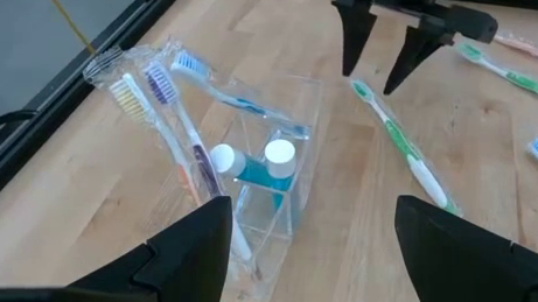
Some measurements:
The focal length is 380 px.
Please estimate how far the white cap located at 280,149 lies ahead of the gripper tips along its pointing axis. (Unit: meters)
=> 0.161
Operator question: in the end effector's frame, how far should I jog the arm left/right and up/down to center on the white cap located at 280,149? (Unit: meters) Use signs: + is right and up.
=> -0.008, -0.044
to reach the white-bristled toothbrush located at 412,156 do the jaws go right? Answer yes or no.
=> yes
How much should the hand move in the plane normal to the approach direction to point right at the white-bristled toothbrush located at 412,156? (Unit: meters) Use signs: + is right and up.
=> 0.121, -0.084
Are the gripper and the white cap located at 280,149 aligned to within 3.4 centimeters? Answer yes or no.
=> no
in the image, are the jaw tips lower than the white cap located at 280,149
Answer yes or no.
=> yes
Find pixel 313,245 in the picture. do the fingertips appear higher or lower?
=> higher
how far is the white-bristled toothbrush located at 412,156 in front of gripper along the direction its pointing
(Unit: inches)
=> 9.7
